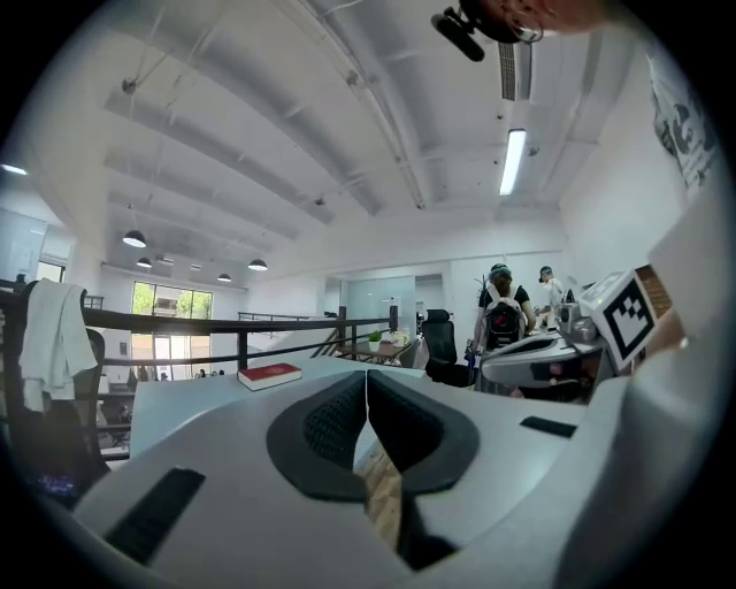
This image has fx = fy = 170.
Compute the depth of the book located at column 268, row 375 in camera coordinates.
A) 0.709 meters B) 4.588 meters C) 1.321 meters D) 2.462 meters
A
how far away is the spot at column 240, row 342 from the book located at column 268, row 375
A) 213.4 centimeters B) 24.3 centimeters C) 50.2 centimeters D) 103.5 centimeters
C
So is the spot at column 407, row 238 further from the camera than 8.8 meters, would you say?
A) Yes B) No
B
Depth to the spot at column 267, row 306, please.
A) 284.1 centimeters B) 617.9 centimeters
B
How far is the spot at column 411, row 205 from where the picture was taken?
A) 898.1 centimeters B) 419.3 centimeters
B
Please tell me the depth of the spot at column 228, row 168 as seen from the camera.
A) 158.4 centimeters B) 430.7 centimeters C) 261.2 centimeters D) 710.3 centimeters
C
